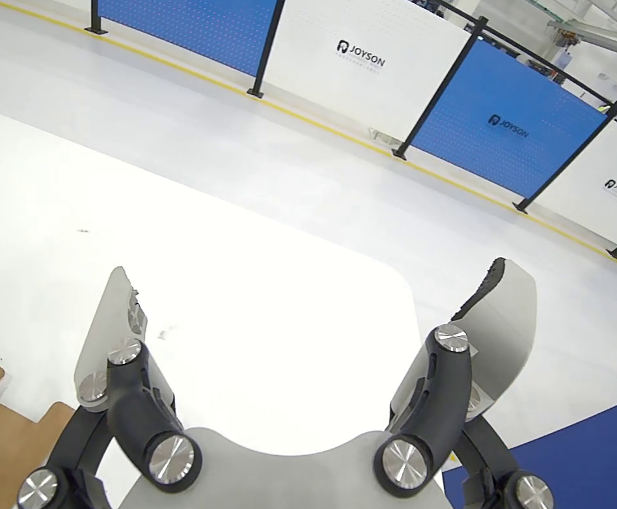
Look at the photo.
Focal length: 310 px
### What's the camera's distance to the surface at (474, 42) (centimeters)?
231.2 centimeters.

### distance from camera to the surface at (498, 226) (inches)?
108.0 inches.

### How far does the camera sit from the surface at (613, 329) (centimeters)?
233.3 centimeters.

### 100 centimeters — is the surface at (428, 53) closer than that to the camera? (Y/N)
N.

